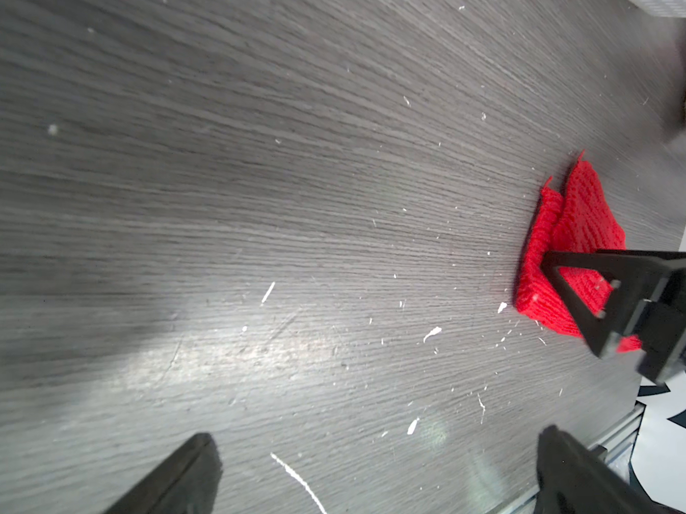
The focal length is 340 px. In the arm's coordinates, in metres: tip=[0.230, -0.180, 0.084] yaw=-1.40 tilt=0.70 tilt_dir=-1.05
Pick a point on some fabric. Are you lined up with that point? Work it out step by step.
Fabric: at (577, 225)
Where the gripper would land, going straight down: (270, 353)
Error right in the image ≈ 0.249 m
Error up in the image ≈ 0.031 m
Image right, in the arm's axes = (cos(yaw), sin(yaw)) = (cos(-1.40), sin(-1.40)) = (0.170, -0.985)
Image up, in the arm's axes = (-sin(yaw), cos(yaw)) = (0.985, 0.170)
Move = error right × image right + error up × image up = 0.249 × (0.170, -0.985) + 0.031 × (0.985, 0.170) = (0.073, -0.240) m
Goal = tip + move = (0.230, -0.180) + (0.073, -0.240) = (0.303, -0.420) m
Length of the move = √(0.073² + (-0.240)²) = 0.251 m
Lined up (within 0.02 m)? 0.251 ≥ 0.02, so no
